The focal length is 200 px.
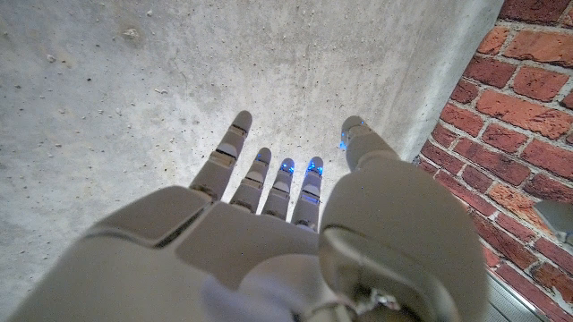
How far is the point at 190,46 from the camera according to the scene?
0.348m

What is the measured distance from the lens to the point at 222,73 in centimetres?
39.2

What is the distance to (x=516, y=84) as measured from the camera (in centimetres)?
52.3

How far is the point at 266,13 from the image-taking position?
371 mm

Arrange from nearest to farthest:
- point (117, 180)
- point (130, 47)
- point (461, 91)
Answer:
point (130, 47) < point (117, 180) < point (461, 91)

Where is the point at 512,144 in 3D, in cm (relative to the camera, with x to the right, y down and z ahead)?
(62.3, -6.1, 55.6)

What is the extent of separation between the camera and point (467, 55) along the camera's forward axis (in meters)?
0.692

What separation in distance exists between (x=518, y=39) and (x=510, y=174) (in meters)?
0.332

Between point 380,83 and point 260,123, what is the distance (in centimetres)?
38.4

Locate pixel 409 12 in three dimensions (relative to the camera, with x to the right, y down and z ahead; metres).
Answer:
(0.305, -0.366, 0.507)

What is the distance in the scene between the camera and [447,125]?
69.5cm

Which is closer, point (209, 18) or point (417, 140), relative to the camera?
point (209, 18)

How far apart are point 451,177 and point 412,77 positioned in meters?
0.367

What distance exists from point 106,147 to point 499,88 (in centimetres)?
96.0

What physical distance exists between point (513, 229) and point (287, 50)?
31.75 inches

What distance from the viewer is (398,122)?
0.738 meters

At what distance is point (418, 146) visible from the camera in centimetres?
83.6

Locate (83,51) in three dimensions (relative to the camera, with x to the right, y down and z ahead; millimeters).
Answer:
(-307, -160, 295)

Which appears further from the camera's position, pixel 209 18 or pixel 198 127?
pixel 198 127

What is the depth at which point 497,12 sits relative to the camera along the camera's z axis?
54.6 cm

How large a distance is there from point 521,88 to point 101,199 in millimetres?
1035

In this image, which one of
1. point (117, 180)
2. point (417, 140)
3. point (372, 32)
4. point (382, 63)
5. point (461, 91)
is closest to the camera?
point (117, 180)

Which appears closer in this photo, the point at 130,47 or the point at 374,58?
the point at 130,47
